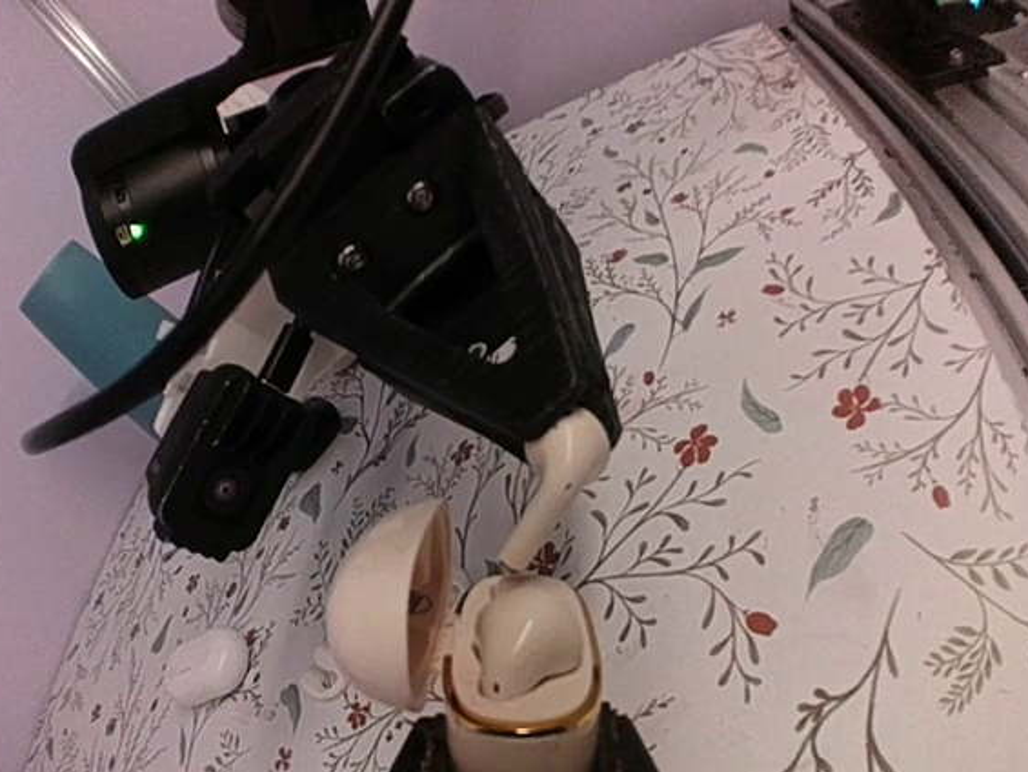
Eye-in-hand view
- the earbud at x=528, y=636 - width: 14mm
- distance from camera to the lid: 81mm
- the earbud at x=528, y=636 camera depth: 78mm
